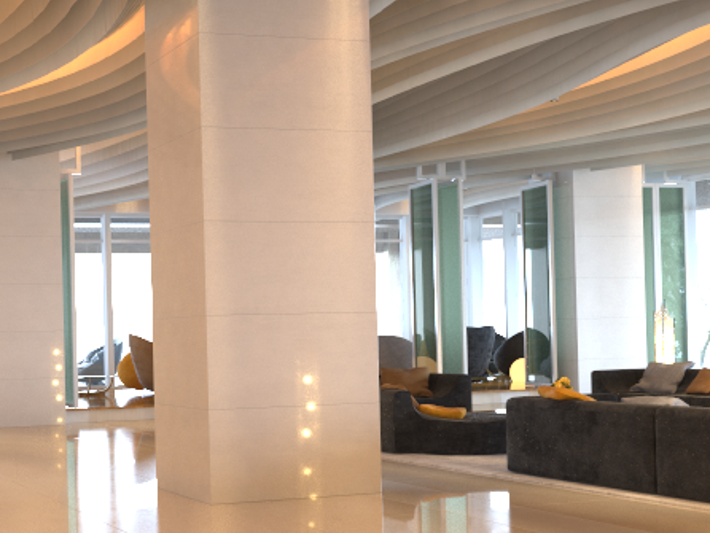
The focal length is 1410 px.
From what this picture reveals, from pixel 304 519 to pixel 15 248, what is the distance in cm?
1086

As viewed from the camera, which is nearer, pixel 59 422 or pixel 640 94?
pixel 640 94

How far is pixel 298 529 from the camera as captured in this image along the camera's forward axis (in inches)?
314

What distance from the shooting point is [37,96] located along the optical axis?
51.3 feet

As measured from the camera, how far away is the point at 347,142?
977 centimetres

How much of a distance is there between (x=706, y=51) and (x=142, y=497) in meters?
8.08

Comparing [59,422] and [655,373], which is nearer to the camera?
[655,373]

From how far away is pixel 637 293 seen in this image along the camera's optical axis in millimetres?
22308

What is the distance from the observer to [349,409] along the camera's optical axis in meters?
9.67

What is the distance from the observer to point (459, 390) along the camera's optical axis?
16968mm

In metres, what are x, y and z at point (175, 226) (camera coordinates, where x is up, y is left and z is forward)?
(0.28, 1.26, 9.85)

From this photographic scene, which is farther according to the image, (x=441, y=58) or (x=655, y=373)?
(x=655, y=373)

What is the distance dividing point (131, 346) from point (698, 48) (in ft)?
34.5

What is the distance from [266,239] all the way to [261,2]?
5.25ft

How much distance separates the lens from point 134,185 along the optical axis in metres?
23.4

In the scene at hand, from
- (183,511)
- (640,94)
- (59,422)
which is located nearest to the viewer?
(183,511)

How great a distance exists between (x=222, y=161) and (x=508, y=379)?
57.1 ft

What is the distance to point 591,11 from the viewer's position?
11.4 m

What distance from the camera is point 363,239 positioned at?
385 inches

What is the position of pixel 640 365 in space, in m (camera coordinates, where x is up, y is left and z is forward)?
(-1.54, -4.41, 22.27)

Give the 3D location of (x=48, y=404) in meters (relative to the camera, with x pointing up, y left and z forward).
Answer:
(-1.83, 4.05, 18.35)

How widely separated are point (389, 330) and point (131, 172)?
944cm

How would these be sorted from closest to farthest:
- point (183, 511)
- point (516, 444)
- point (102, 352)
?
point (183, 511)
point (516, 444)
point (102, 352)
